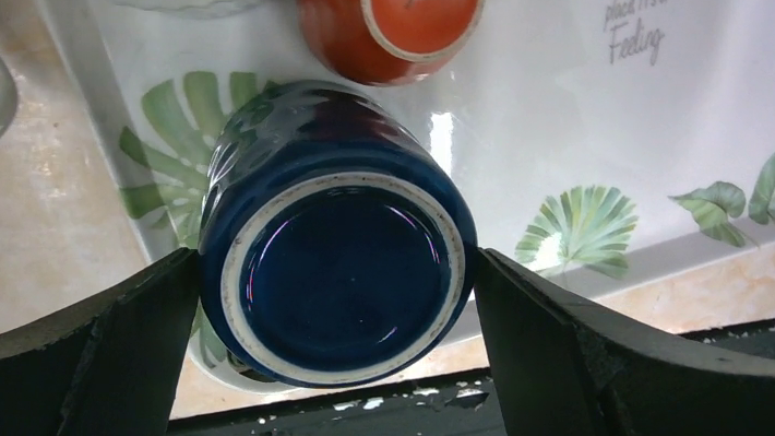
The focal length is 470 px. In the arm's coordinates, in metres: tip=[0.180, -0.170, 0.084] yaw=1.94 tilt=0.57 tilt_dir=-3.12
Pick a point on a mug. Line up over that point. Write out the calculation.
Mug: pixel (338, 230)
Going straight down, the gripper lands at: (335, 261)
Offset right in the image ≈ -0.004 m
Offset up in the image ≈ 0.019 m
Image right, in the arm's axes = (cos(yaw), sin(yaw)) = (cos(1.94), sin(1.94)) = (-0.361, 0.933)
Image up, in the arm's axes = (-sin(yaw), cos(yaw)) = (-0.933, -0.361)
Move = offset right * image right + offset up * image up = -0.004 * (-0.361, 0.933) + 0.019 * (-0.933, -0.361) = (-0.016, -0.011) m
Target = tip + move = (0.180, -0.170) + (-0.016, -0.011) = (0.164, -0.181) m
Distance to move = sqrt((-0.016)^2 + (-0.011)^2) = 0.019 m
Already lined up (within 0.02 m)? 0.019 < 0.02, so yes
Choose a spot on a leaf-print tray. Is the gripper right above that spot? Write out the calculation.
Leaf-print tray: pixel (598, 120)
Going straight down, the gripper lands at: (335, 261)
Offset right in the image ≈ 0.143 m
Offset up in the image ≈ 0.029 m
Image right, in the arm's axes = (cos(yaw), sin(yaw)) = (cos(1.94), sin(1.94)) = (-0.361, 0.933)
Image up, in the arm's axes = (-sin(yaw), cos(yaw)) = (-0.933, -0.361)
Move = offset right * image right + offset up * image up = 0.143 * (-0.361, 0.933) + 0.029 * (-0.933, -0.361) = (-0.079, 0.123) m
Target = tip + move = (0.180, -0.170) + (-0.079, 0.123) = (0.101, -0.047) m
Distance to move = sqrt((-0.079)^2 + 0.123^2) = 0.146 m
Lined up (within 0.02 m)? 0.146 >= 0.02, so no
